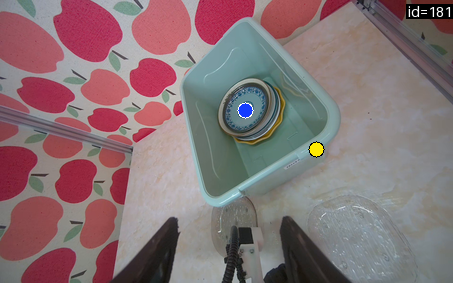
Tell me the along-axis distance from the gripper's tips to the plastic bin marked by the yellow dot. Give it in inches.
Estimated 4.6 inches.
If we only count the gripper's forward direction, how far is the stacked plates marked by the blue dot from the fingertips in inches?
Around 15.8 inches forward.
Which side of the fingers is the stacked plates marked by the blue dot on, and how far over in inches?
Roughly 2.2 inches right for the stacked plates marked by the blue dot.
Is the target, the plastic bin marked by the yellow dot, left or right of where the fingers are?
The plastic bin marked by the yellow dot? right.
